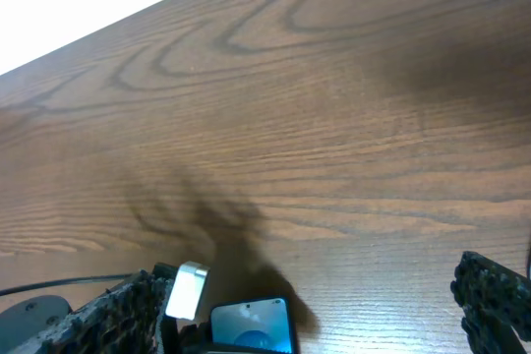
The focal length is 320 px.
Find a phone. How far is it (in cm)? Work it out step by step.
Location: (250, 324)
Opposite edges: (210, 325), (290, 325)
Apparent size = 290 - 210 = 80 px
Actual size ~ 7.5 cm
Depth = focal length * actual size / apparent size = 320 * 7.5 / 80 = 30.0 cm
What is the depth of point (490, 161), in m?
0.265
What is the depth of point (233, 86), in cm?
38.4
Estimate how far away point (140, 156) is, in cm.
43.3
